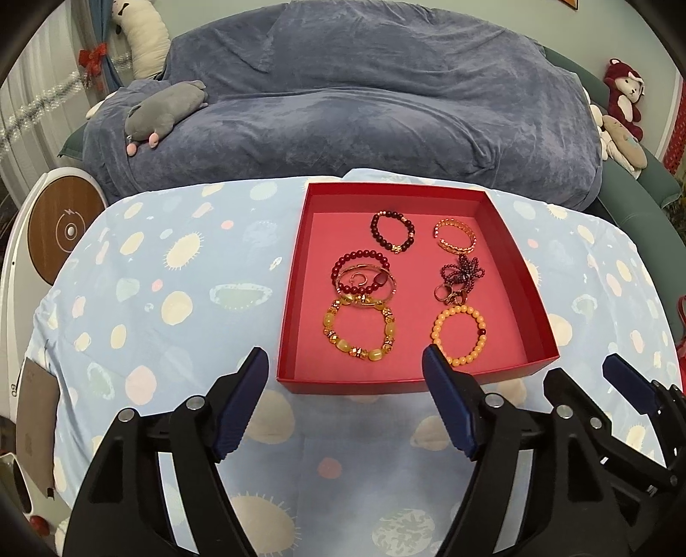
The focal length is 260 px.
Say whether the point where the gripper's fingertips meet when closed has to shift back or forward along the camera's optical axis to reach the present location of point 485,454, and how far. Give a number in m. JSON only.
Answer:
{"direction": "back", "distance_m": 0.080}

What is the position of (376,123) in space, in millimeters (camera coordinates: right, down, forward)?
(101, -472, 701)

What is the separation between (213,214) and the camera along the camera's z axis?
0.36 metres

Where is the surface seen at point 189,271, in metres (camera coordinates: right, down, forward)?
(-0.196, -0.009, 0.296)

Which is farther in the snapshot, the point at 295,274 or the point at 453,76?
the point at 453,76

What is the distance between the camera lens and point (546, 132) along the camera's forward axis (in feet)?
2.28

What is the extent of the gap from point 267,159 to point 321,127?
7.67 inches

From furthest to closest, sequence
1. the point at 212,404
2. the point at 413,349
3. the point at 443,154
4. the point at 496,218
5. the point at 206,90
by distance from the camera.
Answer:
the point at 206,90, the point at 443,154, the point at 496,218, the point at 413,349, the point at 212,404

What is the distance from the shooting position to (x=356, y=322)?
253 mm

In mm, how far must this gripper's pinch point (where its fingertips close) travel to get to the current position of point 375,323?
126

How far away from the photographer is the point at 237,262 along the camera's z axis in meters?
0.30

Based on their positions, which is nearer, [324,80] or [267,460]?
[267,460]

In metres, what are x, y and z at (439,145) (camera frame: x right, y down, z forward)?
(0.298, -0.411, 0.707)

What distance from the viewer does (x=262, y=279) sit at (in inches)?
11.28

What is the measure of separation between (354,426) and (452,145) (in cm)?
81.4

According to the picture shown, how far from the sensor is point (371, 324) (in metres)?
0.25

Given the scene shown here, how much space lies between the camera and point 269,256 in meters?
0.31

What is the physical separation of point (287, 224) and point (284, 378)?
21.4 cm

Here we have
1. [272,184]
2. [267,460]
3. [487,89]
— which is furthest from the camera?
[487,89]

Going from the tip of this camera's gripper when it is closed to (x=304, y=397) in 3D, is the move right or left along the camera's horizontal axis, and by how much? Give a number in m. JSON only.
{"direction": "left", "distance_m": 0.034}

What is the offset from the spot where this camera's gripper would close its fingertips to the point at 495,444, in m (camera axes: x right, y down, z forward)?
(0.042, 0.010, -0.078)

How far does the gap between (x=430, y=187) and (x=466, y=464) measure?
0.31 m

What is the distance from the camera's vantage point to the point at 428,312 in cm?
25.8

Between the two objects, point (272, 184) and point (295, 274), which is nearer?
point (295, 274)

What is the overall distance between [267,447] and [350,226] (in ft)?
0.88

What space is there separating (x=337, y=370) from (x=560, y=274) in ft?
1.09

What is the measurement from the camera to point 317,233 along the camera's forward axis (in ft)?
1.07
